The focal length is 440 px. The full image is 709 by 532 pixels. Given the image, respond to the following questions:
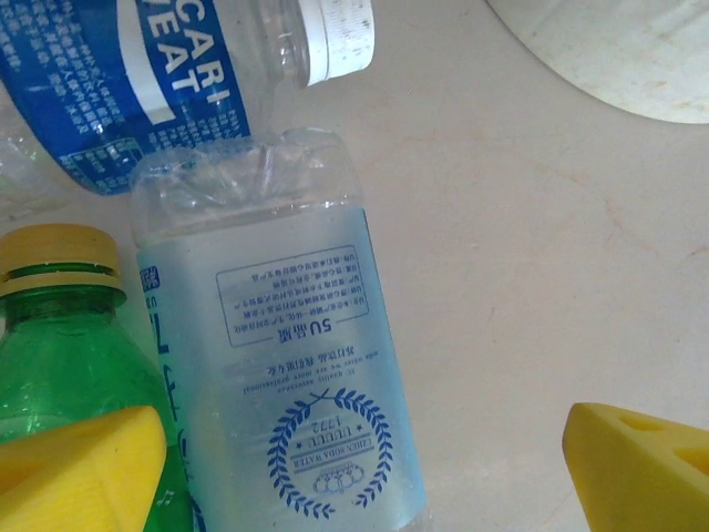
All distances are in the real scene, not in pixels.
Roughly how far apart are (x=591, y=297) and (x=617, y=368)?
0.030 m

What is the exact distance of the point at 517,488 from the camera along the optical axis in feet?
0.530

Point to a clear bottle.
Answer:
(288, 366)

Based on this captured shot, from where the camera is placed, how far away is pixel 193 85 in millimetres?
98

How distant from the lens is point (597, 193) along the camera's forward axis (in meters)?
0.177

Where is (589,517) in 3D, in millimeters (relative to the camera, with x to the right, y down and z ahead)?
(47, 50, 86)

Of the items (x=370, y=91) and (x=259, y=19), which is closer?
(x=259, y=19)

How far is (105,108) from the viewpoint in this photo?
9.5cm

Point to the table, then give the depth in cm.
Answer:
(532, 222), 17.1 cm

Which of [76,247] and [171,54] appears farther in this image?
[76,247]

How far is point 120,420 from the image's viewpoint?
0.271 feet

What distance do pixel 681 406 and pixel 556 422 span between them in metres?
0.056

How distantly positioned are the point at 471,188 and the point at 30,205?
0.493 ft

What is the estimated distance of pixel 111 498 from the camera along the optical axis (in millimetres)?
76

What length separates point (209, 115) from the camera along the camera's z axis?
10.4cm

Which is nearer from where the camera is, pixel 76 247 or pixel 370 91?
pixel 76 247

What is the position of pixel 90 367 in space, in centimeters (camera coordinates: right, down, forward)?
(-7.0, 2.7, 11.3)

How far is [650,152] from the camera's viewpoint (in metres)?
0.183

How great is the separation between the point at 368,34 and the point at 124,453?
0.116 meters
